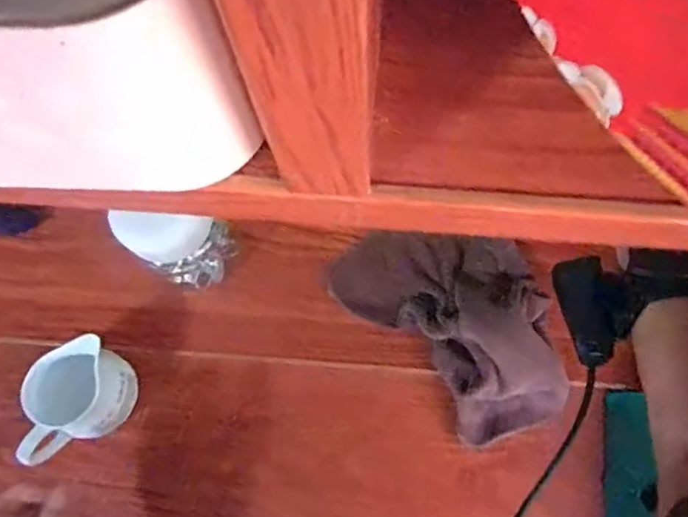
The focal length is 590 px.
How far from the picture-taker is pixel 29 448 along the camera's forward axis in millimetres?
448

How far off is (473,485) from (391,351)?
127mm

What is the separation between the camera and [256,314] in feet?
1.72

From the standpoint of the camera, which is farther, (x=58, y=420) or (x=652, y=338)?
(x=58, y=420)

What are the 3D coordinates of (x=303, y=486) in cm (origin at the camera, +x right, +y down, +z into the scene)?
(-3.4, 19.3, 50.2)

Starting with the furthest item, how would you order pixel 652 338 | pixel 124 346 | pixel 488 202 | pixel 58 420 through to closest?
pixel 124 346 → pixel 58 420 → pixel 652 338 → pixel 488 202

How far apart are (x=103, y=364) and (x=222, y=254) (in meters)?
0.13

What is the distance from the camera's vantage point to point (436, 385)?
19.20 inches

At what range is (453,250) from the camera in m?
0.50

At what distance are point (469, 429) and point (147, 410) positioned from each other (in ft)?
0.89

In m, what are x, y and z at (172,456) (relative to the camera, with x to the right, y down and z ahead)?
(-0.144, 0.166, 0.506)

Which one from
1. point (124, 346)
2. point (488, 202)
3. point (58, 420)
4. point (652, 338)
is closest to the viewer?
point (488, 202)

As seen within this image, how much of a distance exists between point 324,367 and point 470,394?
12.9cm

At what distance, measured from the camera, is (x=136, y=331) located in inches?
20.29

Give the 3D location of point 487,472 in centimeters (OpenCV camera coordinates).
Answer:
(11.7, 17.5, 47.5)

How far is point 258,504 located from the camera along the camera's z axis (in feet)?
1.65

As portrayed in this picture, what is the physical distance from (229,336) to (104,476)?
14.8 centimetres

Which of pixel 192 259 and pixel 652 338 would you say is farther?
pixel 192 259

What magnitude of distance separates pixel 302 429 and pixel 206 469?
0.09 metres

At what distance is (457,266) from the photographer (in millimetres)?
496

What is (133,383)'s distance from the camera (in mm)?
503

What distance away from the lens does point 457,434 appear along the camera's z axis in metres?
0.48

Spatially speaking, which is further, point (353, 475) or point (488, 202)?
point (353, 475)
